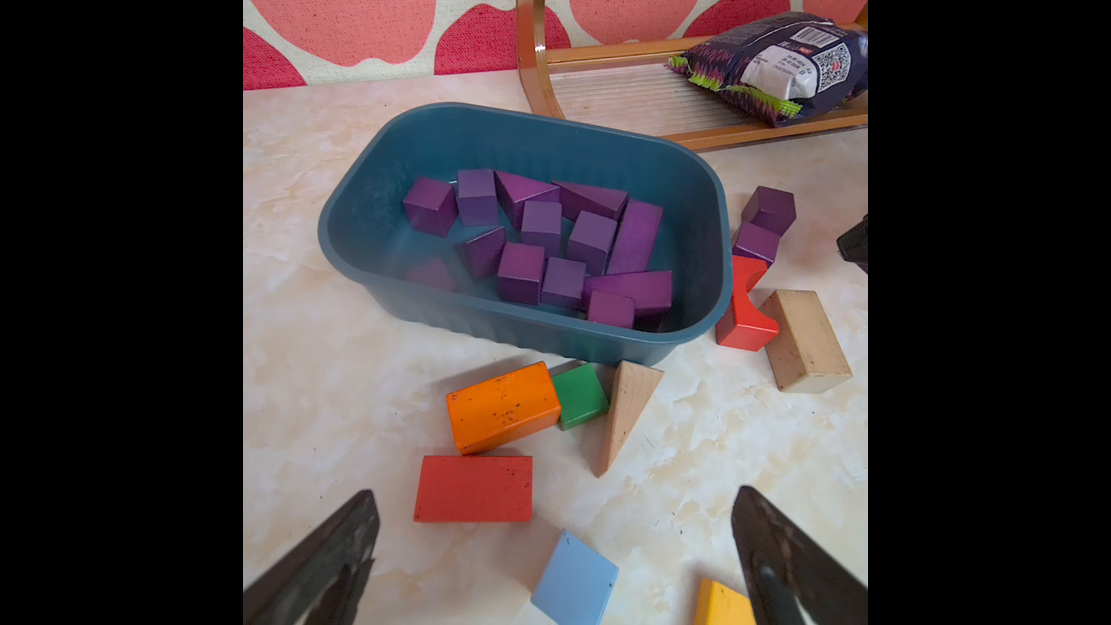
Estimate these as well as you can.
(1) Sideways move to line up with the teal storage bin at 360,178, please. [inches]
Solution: Left 5.0 inches
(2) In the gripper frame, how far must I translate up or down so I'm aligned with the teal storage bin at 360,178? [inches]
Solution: Up 2.1 inches
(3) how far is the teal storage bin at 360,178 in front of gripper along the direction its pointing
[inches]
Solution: Approx. 7.1 inches
